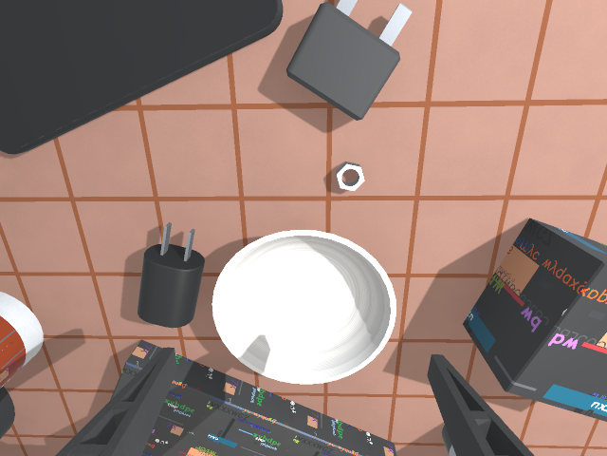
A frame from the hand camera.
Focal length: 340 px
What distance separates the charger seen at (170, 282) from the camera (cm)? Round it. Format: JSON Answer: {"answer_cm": 18}
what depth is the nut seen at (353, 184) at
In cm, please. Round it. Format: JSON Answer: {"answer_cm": 18}
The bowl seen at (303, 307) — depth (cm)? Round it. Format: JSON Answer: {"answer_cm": 21}
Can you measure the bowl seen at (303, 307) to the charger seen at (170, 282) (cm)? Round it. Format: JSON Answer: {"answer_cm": 8}
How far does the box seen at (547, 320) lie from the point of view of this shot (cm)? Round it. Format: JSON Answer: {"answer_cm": 15}
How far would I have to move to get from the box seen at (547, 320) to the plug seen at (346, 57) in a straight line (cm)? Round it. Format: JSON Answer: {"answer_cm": 15}
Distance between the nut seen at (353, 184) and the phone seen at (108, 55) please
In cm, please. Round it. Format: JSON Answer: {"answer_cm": 13}
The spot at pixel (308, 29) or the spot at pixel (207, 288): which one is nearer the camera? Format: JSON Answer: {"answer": "spot at pixel (308, 29)"}
